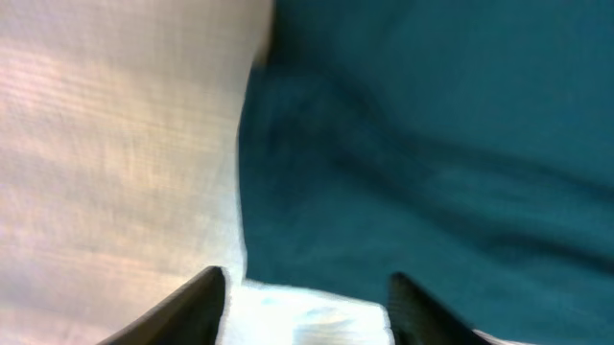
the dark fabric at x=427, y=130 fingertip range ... 11.0cm
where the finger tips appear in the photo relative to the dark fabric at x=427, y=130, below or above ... below
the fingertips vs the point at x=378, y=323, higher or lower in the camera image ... higher
